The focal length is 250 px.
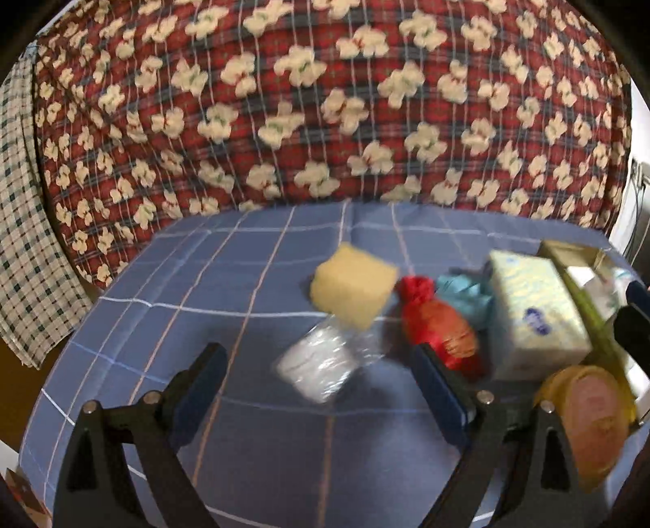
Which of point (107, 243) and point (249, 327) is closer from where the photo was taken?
point (249, 327)

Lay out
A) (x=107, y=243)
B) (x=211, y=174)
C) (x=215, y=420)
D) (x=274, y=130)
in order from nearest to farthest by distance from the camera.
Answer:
(x=215, y=420) → (x=274, y=130) → (x=211, y=174) → (x=107, y=243)

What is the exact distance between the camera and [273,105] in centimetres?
31.5

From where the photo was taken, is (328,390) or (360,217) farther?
(360,217)

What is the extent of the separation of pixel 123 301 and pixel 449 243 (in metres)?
0.474

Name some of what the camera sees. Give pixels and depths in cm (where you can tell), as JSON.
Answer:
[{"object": "clear plastic packet", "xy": [321, 362]}, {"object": "red pouch", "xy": [437, 321], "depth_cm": 16.5}]

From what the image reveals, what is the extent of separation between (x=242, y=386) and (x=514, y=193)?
58.7 cm

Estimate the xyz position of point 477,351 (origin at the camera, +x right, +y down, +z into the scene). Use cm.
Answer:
(12.6, 5.8, 16.1)

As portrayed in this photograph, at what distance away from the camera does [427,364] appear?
3.71 inches

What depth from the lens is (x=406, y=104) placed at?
30.2 cm

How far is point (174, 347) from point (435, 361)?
0.230 metres

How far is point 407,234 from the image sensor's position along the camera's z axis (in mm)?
347

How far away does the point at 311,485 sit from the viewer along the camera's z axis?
0.117 metres

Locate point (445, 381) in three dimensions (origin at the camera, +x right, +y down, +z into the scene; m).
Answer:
(0.048, 0.039, 0.079)

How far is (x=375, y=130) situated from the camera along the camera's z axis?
0.338 metres

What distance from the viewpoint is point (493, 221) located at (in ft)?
1.237

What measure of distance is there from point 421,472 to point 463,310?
0.150 meters

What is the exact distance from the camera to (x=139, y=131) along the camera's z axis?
32.5 centimetres
